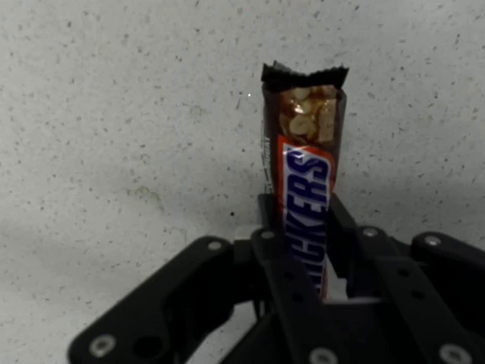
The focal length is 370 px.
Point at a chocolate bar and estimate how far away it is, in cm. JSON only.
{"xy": [305, 97], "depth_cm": 14.1}
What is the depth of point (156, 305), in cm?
9.4
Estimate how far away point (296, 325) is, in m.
0.078
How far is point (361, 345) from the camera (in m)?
0.083
